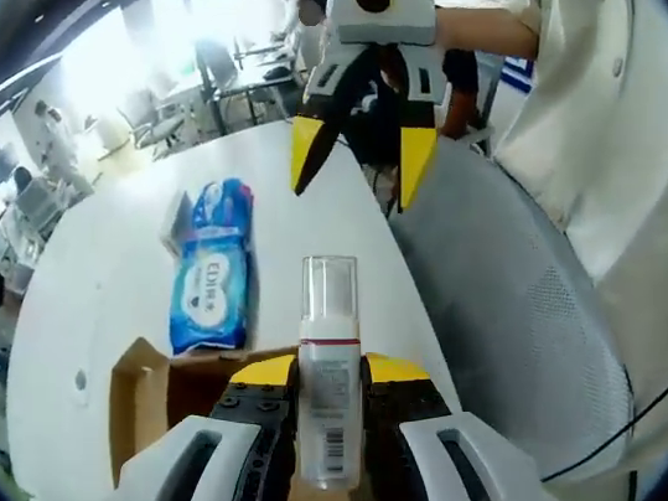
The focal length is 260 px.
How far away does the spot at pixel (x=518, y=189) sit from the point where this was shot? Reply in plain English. From the lens, the spot at pixel (x=518, y=189) is about 0.222 metres away.
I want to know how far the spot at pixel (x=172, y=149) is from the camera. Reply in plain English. Relative to the camera, the spot at pixel (x=172, y=149) sits at a depth of 2.214 metres.
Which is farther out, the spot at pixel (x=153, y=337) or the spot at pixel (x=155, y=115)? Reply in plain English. In terms of distance to the camera, between the spot at pixel (x=153, y=337) and the spot at pixel (x=155, y=115) the larger belongs to the spot at pixel (x=155, y=115).
